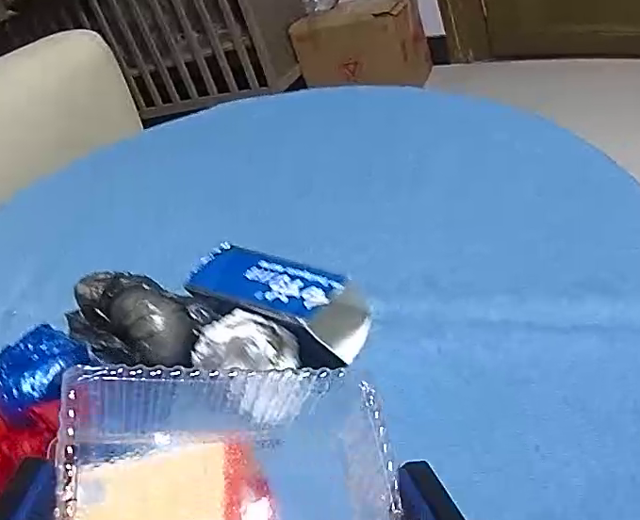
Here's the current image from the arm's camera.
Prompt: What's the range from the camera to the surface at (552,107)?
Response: Depth: 1928 millimetres.

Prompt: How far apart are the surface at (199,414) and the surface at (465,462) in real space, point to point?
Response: I'd say 177 millimetres.

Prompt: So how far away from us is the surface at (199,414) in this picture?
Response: Maybe 109 millimetres.

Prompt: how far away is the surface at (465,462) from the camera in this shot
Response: Roughly 248 millimetres from the viewpoint.

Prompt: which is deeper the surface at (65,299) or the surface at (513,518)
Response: I'd go with the surface at (65,299).

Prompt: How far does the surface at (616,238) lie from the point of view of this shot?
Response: 346 millimetres.

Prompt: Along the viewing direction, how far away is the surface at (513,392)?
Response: Somewhere near 273 millimetres.

